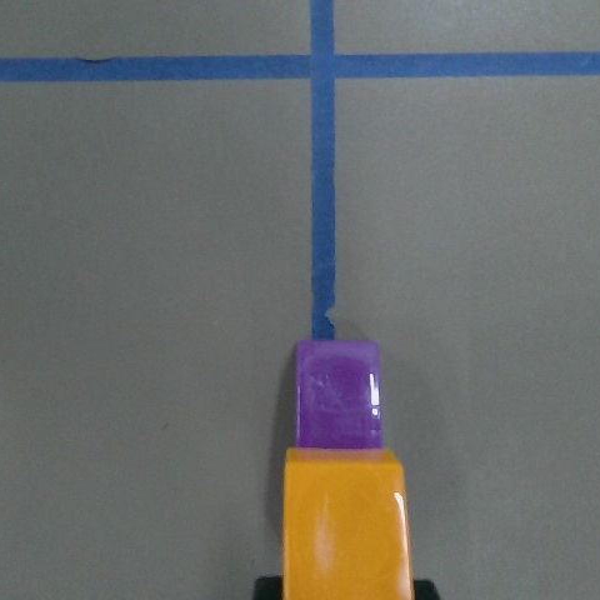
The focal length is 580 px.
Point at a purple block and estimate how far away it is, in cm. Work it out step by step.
Location: (336, 393)
Opposite edges: (296, 395), (380, 395)
Apparent span = 380 − 296 = 84 px
Real span ≈ 3.0 cm
Depth = focal length × real span ÷ apparent span = 580 × 3.0 ÷ 84 = 20.7 cm
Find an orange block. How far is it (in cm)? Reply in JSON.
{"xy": [345, 525], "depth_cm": 15.0}
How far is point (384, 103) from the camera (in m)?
0.241
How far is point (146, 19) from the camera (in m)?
0.242
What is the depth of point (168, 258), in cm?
24.0
